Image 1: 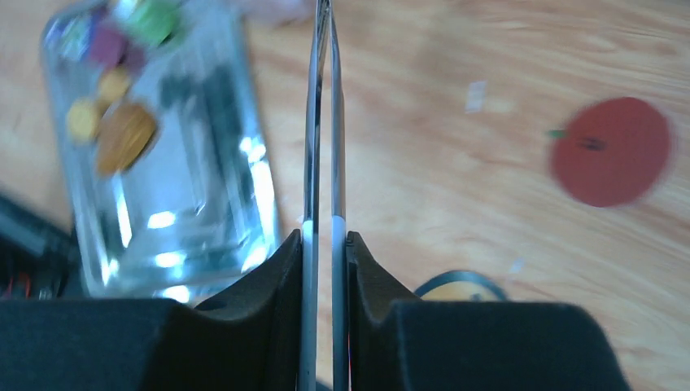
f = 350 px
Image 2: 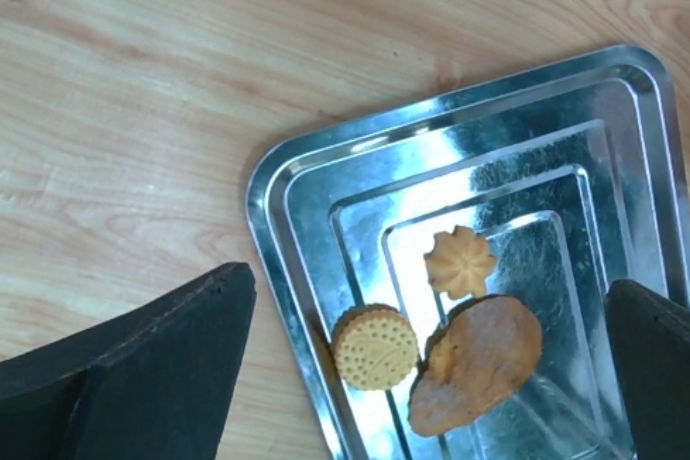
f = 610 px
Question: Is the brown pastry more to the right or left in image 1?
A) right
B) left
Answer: B

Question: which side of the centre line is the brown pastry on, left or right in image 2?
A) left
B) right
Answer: B

